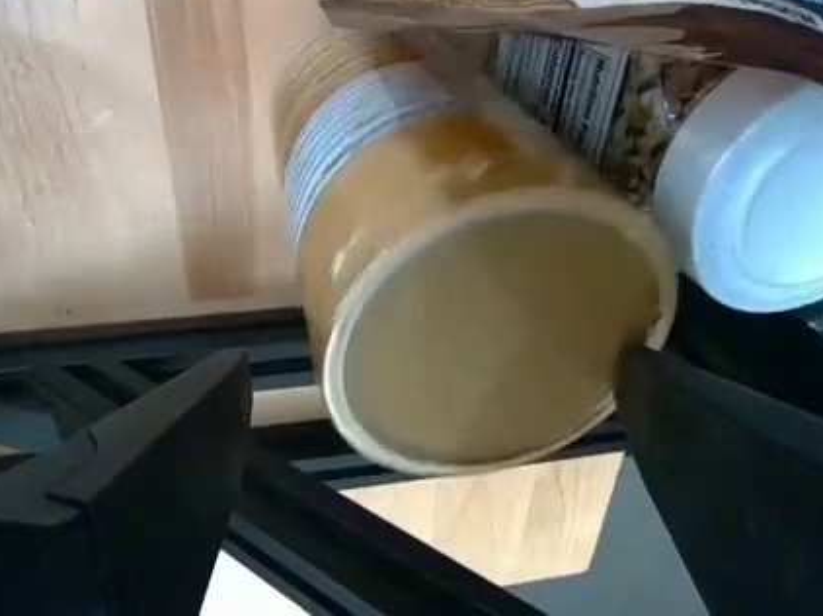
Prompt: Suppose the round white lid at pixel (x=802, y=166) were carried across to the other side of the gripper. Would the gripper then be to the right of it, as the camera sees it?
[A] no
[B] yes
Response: B

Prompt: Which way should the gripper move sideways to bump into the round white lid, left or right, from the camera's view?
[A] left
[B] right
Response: B

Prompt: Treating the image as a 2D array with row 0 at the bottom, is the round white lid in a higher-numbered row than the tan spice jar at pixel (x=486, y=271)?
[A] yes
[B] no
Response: A

